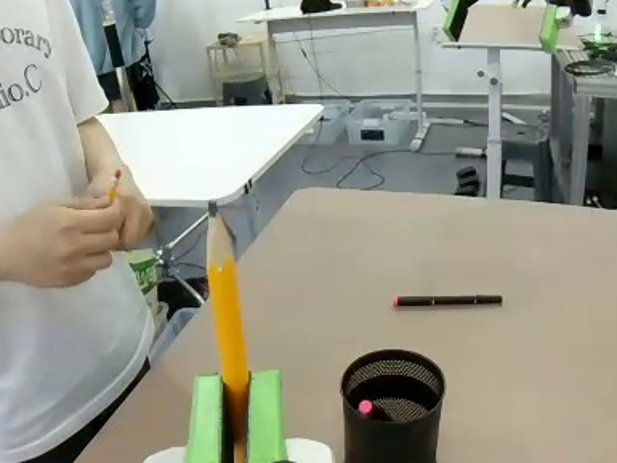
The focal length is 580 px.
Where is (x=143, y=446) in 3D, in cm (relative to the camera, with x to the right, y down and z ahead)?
(-15.8, 21.1, 52.7)

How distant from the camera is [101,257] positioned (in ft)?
1.717

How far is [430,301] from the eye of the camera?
2.270ft

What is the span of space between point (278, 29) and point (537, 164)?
2.252 meters

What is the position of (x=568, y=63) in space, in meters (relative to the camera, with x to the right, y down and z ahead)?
(1.207, -0.771, 2.432)

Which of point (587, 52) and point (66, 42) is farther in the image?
point (587, 52)

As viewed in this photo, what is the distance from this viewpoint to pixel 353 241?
2.789 ft

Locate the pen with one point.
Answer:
[228,321]

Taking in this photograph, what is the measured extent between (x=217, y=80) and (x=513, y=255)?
3.961 metres

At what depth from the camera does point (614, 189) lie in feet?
8.064

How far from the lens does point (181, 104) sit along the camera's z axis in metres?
4.939

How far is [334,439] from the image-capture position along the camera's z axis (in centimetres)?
52.4

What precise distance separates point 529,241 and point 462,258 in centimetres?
11.5

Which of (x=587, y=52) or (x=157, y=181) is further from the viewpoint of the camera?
(x=587, y=52)

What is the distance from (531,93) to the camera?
13.615 ft

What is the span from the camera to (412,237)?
2.756 ft

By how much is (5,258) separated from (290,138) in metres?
0.879

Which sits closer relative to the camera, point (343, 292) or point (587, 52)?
point (343, 292)
